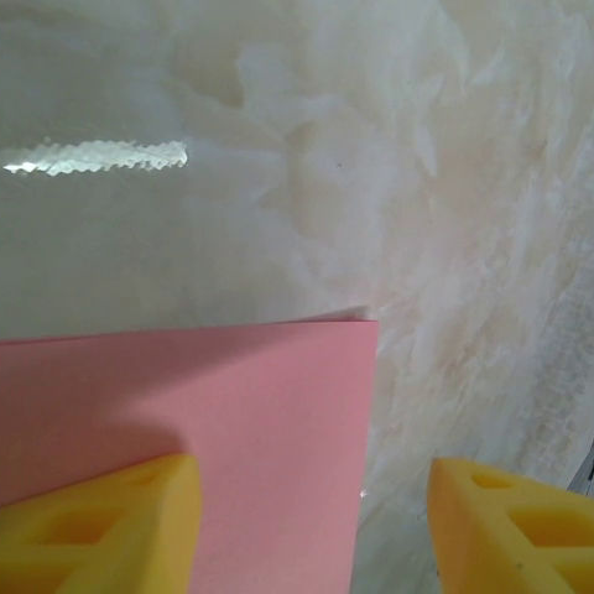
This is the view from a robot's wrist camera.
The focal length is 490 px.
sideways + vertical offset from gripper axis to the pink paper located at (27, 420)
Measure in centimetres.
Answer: left by 4.1, then up by 2.7
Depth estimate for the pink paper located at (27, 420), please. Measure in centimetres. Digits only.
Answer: 6.8
